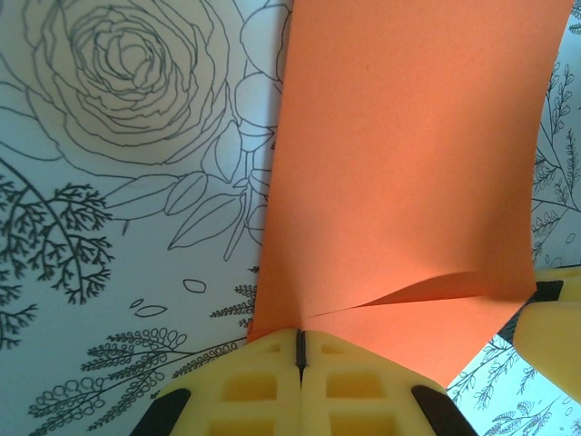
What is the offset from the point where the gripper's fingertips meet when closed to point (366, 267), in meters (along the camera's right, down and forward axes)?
(0.019, -0.021, 0.005)

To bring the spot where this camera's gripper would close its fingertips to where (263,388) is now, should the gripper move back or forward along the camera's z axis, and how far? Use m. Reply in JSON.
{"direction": "back", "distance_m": 0.023}

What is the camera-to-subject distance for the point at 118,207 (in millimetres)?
67

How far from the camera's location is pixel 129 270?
2.79 inches

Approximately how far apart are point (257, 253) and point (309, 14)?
0.05m

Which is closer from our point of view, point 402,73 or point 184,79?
point 184,79

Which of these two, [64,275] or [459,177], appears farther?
[459,177]

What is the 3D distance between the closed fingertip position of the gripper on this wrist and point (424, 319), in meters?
0.05

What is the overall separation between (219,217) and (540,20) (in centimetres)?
11.3

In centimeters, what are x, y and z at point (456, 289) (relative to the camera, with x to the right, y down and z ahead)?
(5.5, 2.4, 11.9)

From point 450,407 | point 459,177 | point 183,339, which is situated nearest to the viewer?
point 450,407

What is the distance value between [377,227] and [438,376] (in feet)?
0.23

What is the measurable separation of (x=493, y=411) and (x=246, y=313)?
0.14 m

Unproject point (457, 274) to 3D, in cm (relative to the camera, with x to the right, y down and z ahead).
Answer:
(5.5, 1.9, 11.8)

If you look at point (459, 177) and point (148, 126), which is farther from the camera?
point (459, 177)

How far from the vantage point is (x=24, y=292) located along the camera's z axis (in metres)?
0.06

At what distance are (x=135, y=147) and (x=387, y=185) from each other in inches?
2.44

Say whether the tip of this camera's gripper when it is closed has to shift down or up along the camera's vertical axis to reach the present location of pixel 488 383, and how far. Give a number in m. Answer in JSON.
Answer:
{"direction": "down", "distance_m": 0.036}

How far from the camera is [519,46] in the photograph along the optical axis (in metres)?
0.10

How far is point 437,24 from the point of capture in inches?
3.48

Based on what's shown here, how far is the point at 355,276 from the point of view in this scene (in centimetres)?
9.8

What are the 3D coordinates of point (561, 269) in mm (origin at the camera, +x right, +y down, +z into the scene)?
(104, 20, 136)

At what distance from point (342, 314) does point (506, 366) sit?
10.3cm

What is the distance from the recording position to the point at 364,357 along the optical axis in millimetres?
74

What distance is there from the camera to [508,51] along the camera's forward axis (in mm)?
103

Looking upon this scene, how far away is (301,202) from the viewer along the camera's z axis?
8.5 cm

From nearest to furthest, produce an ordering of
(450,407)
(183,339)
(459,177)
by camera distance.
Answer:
1. (450,407)
2. (183,339)
3. (459,177)
